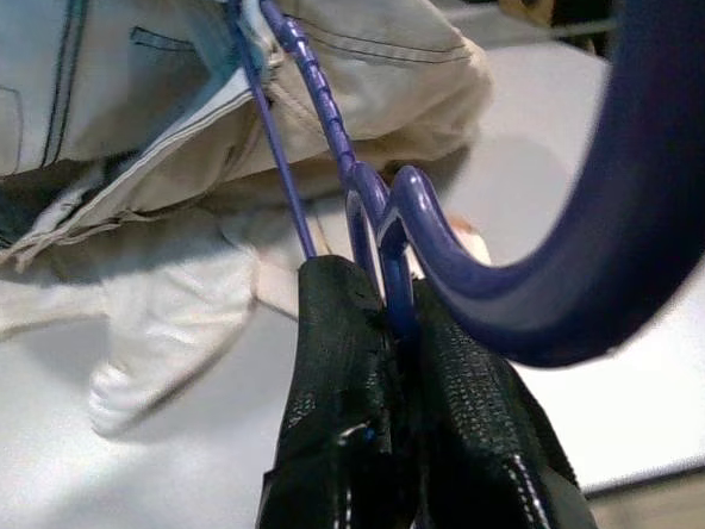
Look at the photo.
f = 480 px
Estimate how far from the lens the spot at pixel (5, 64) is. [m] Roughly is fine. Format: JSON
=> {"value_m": 0.24}
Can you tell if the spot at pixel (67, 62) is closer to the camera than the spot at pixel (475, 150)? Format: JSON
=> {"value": true}
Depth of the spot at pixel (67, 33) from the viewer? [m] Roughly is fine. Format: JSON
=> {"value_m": 0.23}
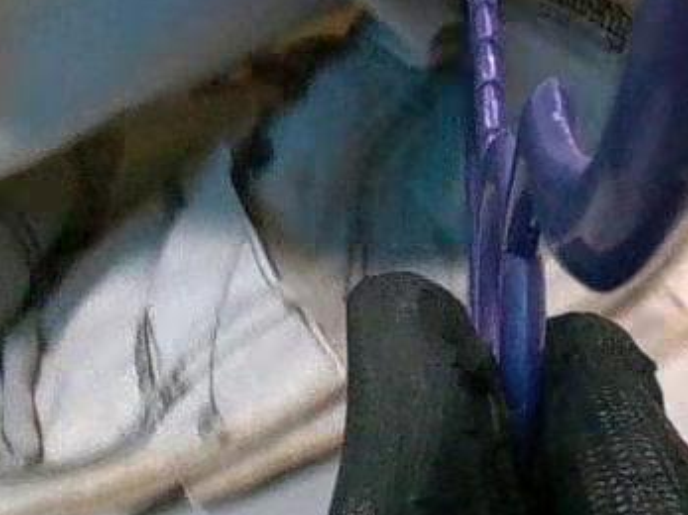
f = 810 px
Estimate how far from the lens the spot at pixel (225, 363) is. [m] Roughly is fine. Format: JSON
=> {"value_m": 0.22}
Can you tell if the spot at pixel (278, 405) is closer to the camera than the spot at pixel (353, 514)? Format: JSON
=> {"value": false}
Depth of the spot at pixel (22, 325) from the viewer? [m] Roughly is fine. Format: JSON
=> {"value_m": 0.28}
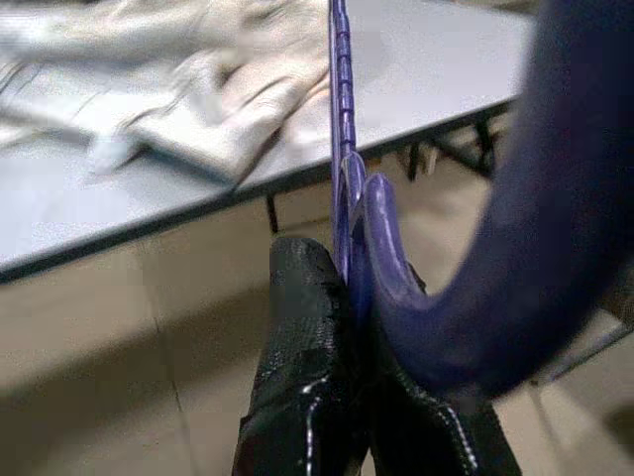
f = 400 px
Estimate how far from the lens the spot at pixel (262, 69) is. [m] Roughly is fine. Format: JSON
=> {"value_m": 0.36}
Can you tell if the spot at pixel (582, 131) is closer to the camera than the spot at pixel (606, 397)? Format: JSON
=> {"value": true}
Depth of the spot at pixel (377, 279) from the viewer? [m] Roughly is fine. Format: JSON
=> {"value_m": 0.07}
